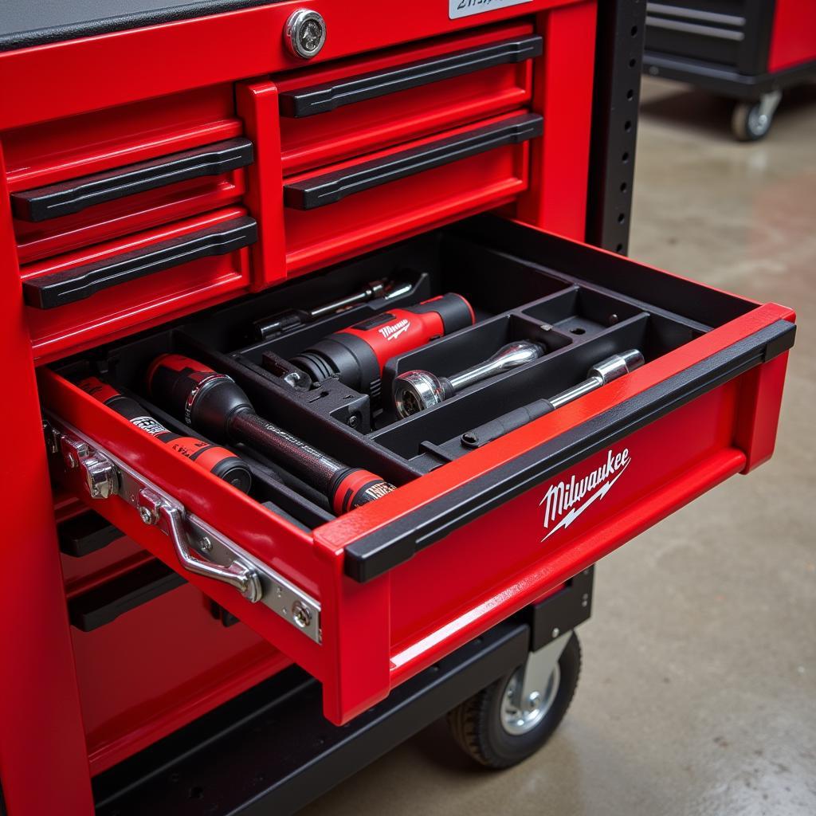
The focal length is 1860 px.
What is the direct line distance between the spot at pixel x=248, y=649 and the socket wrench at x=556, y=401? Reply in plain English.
approx 1.8 ft
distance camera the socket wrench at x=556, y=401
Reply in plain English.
5.9 ft or so.
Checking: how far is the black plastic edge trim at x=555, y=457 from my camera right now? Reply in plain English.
Depth: 5.2 ft.
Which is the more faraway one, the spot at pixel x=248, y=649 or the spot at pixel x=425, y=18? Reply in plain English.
The spot at pixel x=248, y=649 is deeper.
